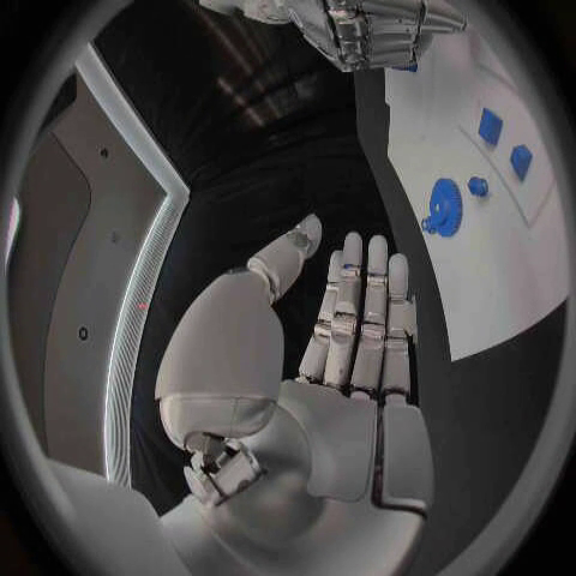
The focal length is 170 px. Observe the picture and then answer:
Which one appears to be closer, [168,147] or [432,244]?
[432,244]

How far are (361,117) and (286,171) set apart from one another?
2.224 feet

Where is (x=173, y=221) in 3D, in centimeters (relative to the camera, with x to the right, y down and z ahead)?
(-115.1, -53.7, 131.6)

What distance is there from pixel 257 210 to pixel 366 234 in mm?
664

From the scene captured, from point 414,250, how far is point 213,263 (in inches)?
41.50

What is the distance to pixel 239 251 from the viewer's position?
3.076 ft

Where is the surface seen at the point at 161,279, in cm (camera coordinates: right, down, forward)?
(-116.7, -7.5, 120.9)

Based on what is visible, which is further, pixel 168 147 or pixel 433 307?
pixel 168 147

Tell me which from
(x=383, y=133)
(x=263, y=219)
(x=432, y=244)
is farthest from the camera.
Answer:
(x=263, y=219)

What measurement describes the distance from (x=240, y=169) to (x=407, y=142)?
134.0 centimetres

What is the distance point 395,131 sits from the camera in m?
0.23

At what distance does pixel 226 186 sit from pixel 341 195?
3.141 feet

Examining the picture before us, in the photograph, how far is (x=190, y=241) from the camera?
46.38 inches

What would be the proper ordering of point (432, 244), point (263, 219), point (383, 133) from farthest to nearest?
point (263, 219) → point (383, 133) → point (432, 244)

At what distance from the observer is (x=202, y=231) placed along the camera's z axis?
115.2cm

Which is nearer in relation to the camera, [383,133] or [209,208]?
[383,133]

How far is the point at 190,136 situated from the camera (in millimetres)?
1020

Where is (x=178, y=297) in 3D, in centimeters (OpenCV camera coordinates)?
(-83.3, 4.6, 104.9)

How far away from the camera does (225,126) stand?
98.0 centimetres

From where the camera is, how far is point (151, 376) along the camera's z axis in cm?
96.4

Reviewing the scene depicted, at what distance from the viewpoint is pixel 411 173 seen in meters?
0.21

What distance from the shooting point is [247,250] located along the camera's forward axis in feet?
3.00

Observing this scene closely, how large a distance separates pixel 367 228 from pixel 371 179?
280mm
